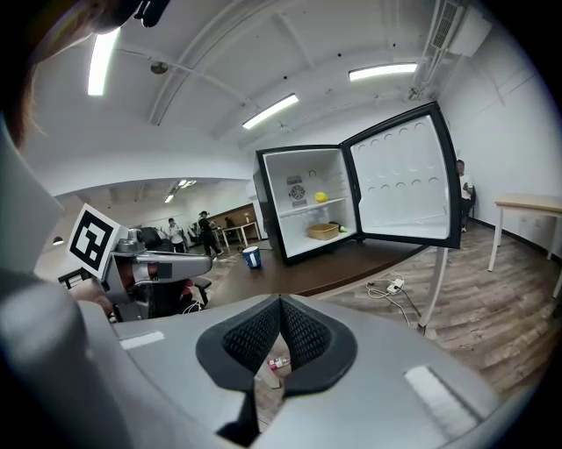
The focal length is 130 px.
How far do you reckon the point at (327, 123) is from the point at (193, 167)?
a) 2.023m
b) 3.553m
b
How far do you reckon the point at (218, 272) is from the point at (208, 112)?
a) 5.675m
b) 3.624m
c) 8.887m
b
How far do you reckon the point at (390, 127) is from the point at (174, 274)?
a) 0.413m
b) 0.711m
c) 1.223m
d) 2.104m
b
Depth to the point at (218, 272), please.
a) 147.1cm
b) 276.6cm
b
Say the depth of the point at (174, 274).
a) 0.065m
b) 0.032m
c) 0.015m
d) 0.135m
d
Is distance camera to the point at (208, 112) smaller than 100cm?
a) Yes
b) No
b
